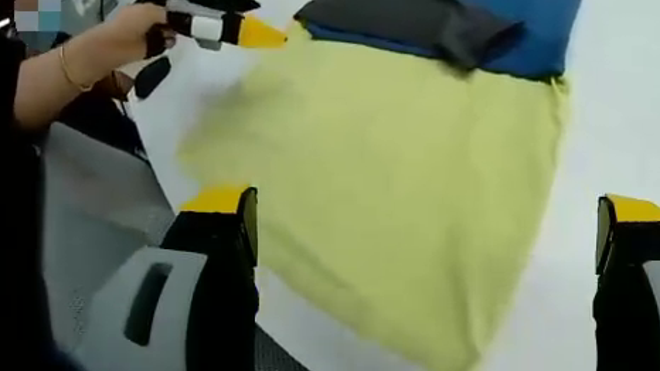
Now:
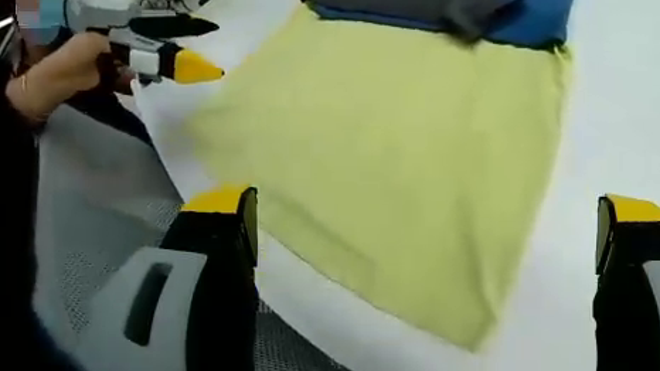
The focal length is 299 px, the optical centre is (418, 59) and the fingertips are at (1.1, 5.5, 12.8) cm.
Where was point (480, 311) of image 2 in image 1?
[465, 350]
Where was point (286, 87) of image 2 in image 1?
[277, 113]
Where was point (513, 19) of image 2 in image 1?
[511, 46]
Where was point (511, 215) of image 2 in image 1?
[502, 252]
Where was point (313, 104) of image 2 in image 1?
[304, 133]
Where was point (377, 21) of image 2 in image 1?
[370, 44]
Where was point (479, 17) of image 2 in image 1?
[476, 44]
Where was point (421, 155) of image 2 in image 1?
[412, 190]
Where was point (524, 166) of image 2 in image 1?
[516, 205]
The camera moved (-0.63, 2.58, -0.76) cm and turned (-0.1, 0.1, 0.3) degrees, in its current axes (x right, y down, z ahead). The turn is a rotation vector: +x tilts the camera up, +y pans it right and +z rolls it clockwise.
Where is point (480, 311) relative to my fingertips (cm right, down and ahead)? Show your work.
In image 1: (465, 350)
Lens distortion: too large to triangulate
Estimated depth ≈ 12.0 cm
Right of the camera ≈ 3.5 cm
Down from the camera ≈ 14.1 cm
Offset = (right, down, depth) - fingertips = (3.5, 14.1, 12.0) - (1.1, 5.5, 12.8) = (2.4, 8.6, -0.8) cm
Between the fingers? no
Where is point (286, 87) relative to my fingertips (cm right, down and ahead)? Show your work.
In image 1: (277, 113)
Lens distortion: too large to triangulate
Estimated depth ≈ 28.8 cm
Right of the camera ≈ -13.6 cm
Down from the camera ≈ 2.8 cm
Offset = (right, down, depth) - fingertips = (-13.6, 2.8, 28.8) - (1.1, 5.5, 12.8) = (-14.7, -2.7, 16.0) cm
Between the fingers? no
